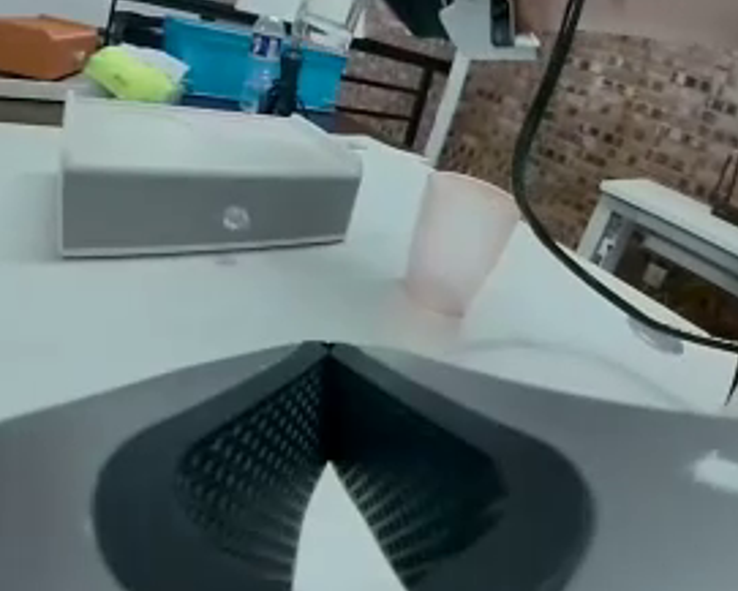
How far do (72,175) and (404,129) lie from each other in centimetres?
271.2

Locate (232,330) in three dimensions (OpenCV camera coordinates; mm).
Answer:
(-83, 24, 254)

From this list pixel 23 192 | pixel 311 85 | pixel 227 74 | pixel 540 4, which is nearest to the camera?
pixel 540 4

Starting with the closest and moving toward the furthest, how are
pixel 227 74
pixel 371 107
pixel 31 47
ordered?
pixel 31 47
pixel 227 74
pixel 371 107

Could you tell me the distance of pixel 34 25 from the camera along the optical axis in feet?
1.352

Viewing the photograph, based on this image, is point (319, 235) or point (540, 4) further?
point (319, 235)

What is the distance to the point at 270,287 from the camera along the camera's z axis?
0.989 feet

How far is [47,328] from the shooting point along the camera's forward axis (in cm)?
19.6

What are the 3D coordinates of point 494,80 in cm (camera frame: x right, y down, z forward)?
(77.1, -120.4, 213.4)

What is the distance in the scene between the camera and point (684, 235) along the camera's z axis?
3.450 ft

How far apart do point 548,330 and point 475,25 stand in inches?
10.33

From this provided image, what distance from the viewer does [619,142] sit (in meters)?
1.746

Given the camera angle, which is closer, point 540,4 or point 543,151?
point 540,4

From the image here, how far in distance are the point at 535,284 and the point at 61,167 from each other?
43.3cm

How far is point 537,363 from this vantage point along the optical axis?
12.64 inches

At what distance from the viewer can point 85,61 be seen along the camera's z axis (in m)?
0.576

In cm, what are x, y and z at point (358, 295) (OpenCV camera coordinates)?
(-0.8, 0.0, 32.9)

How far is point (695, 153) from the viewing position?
1.511 meters

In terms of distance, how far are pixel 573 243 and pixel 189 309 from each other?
85.08 inches

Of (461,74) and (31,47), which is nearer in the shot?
(31,47)

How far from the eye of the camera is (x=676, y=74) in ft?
4.761

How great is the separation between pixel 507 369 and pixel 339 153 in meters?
0.231

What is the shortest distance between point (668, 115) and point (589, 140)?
0.401 metres
